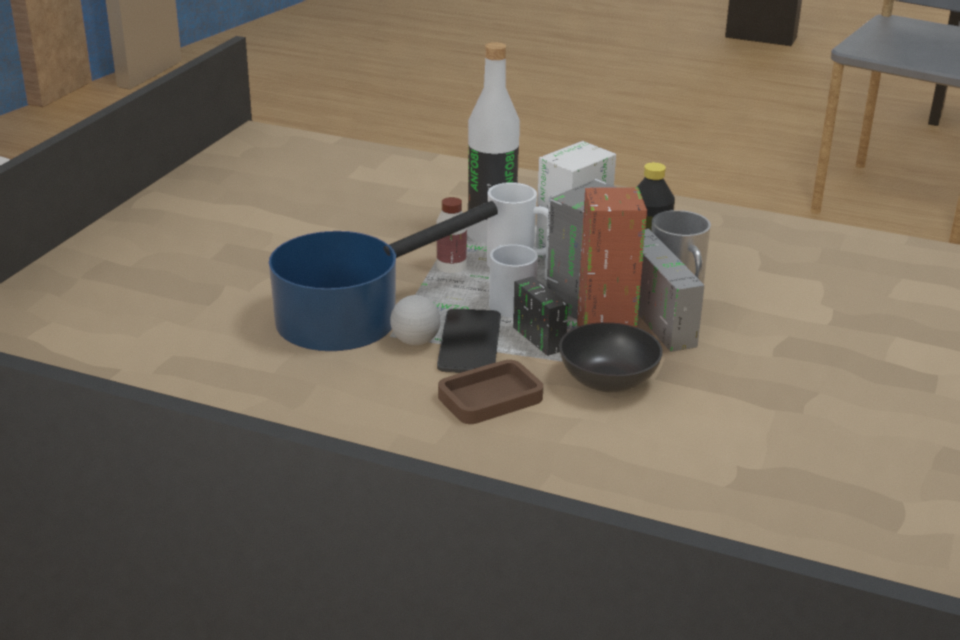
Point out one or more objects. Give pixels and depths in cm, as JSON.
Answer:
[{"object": "tray", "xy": [490, 391], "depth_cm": 165.0}, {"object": "bottle", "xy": [452, 243], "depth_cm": 190.3}]

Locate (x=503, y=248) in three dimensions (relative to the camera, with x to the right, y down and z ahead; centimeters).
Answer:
(3.3, -10.0, 182.8)

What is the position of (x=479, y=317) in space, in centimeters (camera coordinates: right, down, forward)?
(-0.1, -0.3, 179.9)

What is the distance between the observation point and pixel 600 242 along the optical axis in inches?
65.52

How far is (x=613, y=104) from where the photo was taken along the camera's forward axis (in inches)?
170.56

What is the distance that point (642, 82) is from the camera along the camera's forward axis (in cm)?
451.8

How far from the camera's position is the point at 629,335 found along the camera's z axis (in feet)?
5.61

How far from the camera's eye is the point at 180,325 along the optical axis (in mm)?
1785

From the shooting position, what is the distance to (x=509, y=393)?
1646 mm

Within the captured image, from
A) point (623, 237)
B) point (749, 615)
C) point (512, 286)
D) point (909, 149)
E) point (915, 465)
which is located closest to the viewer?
point (749, 615)

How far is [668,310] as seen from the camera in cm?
172.8

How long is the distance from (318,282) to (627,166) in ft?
7.15

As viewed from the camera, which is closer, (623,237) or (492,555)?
(492,555)

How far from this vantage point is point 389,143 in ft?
13.18

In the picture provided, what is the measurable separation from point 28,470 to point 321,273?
2.047 ft

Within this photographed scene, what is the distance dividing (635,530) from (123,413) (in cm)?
49.4

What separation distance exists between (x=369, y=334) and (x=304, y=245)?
17.6cm

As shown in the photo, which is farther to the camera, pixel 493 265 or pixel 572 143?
pixel 572 143
